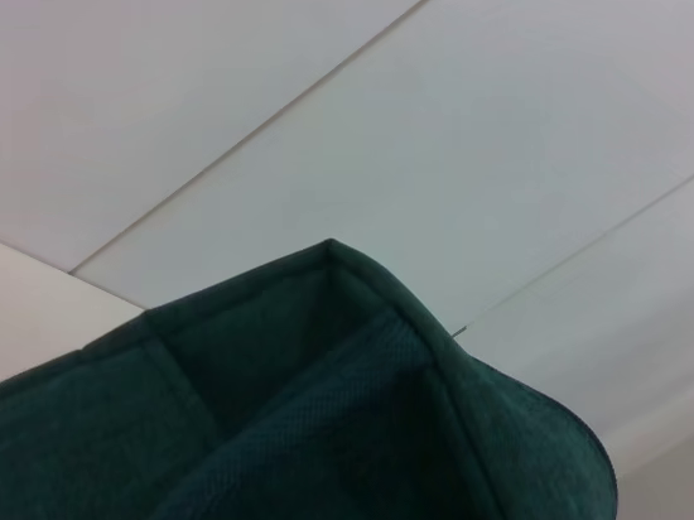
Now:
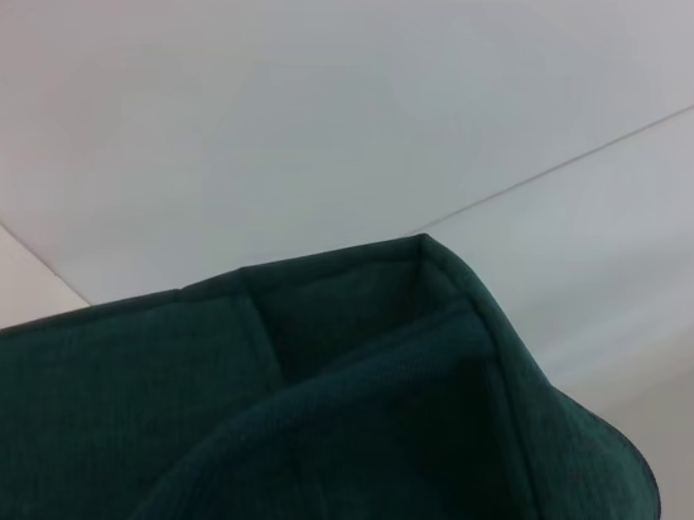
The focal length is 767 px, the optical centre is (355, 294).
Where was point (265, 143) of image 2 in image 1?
[401, 237]
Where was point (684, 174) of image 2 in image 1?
out of view
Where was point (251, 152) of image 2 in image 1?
[390, 247]
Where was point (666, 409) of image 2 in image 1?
out of view
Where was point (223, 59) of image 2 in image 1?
[349, 191]
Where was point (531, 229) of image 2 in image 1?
[690, 229]
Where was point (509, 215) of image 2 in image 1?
[660, 224]
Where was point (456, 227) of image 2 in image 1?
[606, 249]
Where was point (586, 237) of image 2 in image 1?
out of view
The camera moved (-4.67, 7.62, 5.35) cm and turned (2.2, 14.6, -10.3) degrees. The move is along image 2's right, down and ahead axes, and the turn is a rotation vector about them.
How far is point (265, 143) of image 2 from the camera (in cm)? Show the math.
Match in image 1: (401, 237)
Lens distortion: small
Without the rotation = (401, 237) rotated by (-2.2, -14.6, 10.3) degrees = (212, 257)
Shift in y = 257 - 143 = 114 px
Pixels from centre = 257 - 294 = -37 px
Depth = (focal length * move down - pixels from centre * move ahead) / shift = (767 * 7.62 - (-37) * 5.35) / 114 = (5844.54 - (-197.95)) / 114 = 6042.49 / 114 = 53.0 cm
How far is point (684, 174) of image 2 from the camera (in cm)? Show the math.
Match in image 1: out of view, so can't triangulate
Estimated depth: about 80.6 cm
